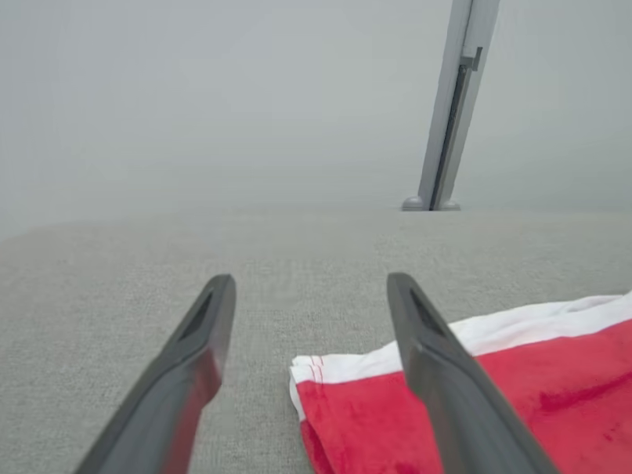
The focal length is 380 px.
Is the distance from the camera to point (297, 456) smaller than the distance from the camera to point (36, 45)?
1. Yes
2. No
1
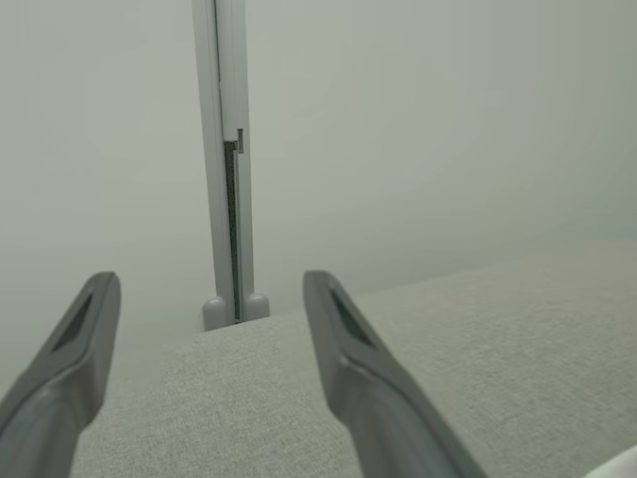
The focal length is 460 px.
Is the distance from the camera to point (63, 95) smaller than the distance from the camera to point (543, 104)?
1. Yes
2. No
1
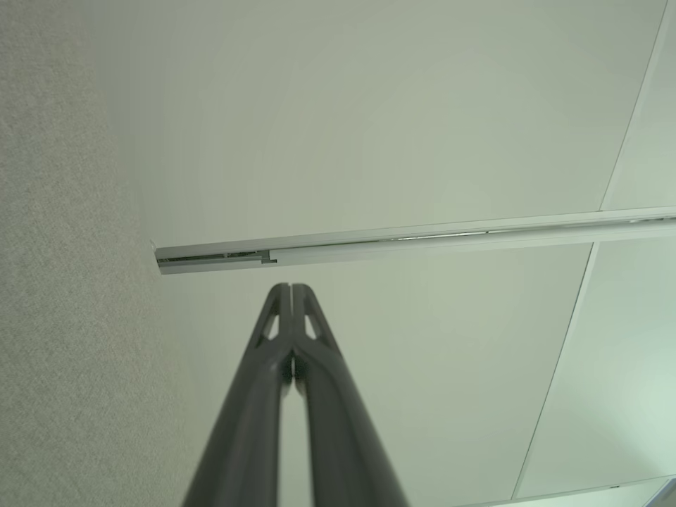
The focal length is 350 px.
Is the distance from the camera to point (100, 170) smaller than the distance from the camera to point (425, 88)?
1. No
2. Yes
2
